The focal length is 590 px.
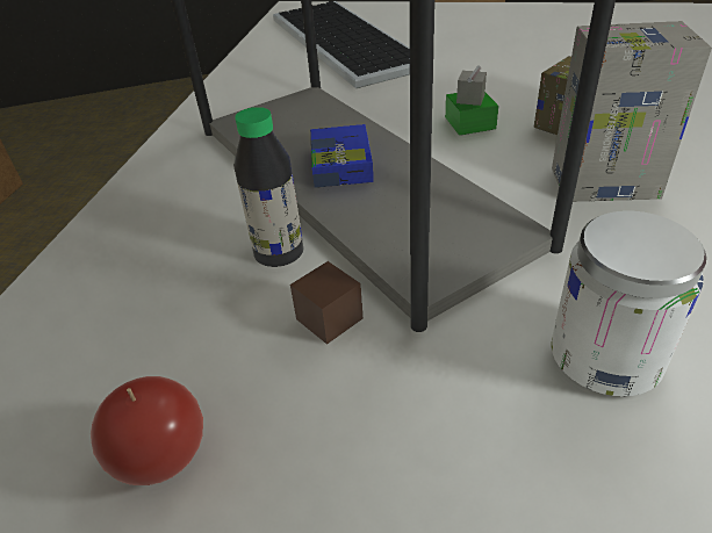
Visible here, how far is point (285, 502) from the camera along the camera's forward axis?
1.280 ft

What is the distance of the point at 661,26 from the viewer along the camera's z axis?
0.555 metres

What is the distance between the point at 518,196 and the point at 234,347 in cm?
34.2

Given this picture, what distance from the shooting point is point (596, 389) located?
432mm

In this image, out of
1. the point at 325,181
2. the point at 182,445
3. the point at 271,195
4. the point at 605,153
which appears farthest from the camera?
the point at 325,181

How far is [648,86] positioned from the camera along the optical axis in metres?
0.537

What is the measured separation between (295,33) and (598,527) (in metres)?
0.909

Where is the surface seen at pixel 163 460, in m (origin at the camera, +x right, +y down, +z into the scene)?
(-0.121, 0.122, 0.373)

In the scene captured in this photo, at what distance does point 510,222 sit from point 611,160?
123 mm

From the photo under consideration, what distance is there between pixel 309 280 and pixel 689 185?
433 millimetres

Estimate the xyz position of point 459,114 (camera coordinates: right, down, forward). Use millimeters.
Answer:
(127, -188, 727)

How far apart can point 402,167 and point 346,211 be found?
0.101 meters

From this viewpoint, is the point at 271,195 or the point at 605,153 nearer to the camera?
the point at 271,195

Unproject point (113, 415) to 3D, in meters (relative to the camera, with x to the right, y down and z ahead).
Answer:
(-0.153, 0.094, 0.374)

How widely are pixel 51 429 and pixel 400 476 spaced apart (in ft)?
0.863

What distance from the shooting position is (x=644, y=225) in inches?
15.87

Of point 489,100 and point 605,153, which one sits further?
point 489,100

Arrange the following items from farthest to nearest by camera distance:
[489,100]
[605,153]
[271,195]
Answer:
1. [489,100]
2. [605,153]
3. [271,195]

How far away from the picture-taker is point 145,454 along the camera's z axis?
1.206 feet

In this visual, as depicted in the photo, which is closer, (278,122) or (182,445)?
(182,445)

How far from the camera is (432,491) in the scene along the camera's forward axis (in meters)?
0.389

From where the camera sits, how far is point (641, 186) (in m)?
0.607

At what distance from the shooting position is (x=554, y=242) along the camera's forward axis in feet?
1.817
